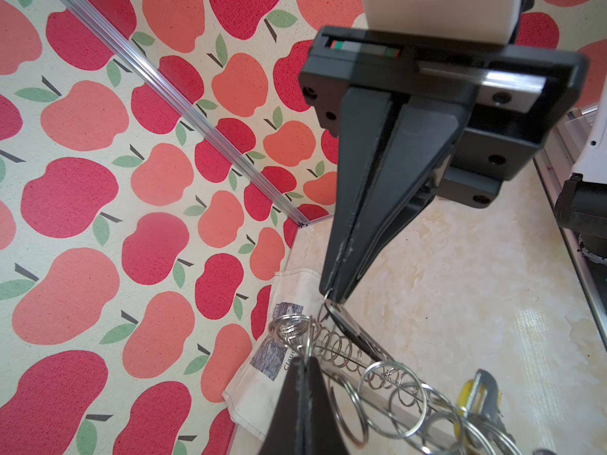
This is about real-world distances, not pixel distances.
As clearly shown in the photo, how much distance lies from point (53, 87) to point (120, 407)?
27.27 inches

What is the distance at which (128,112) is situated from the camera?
0.691 m

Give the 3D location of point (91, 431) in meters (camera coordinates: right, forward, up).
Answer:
(-0.418, 0.509, -0.377)

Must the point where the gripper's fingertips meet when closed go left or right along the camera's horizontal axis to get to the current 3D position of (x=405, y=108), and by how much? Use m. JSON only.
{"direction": "right", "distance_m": 0.038}

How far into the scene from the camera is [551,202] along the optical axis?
472mm

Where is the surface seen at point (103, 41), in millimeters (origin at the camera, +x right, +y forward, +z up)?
(-534, 672, 466)

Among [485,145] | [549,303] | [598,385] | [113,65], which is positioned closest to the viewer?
[485,145]

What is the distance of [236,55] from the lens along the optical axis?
2.091 feet

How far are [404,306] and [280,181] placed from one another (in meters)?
0.593

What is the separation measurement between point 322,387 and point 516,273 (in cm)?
52.0

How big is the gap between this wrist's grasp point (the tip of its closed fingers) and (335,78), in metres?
0.108

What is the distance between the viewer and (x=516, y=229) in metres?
0.483

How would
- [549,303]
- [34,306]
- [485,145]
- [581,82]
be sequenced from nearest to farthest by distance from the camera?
[581,82]
[485,145]
[549,303]
[34,306]

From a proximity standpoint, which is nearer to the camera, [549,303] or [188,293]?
[549,303]

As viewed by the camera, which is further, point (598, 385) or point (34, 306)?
point (34, 306)

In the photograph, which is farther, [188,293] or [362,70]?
[188,293]

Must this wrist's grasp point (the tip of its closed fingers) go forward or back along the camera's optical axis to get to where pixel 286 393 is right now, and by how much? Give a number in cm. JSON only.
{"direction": "back", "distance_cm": 2.0}

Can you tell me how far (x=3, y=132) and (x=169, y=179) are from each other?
12.54 inches

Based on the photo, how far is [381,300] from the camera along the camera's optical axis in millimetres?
590

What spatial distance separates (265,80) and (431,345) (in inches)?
26.93

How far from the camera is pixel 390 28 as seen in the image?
0.324 feet

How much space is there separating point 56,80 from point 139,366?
655 millimetres

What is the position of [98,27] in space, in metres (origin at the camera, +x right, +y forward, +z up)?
(-0.532, 0.651, 0.486)

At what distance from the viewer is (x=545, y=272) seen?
0.418m

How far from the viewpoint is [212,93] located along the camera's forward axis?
29.17 inches

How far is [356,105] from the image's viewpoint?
0.099m

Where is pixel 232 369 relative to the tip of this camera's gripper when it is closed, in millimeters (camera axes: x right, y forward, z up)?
(-203, 643, -332)
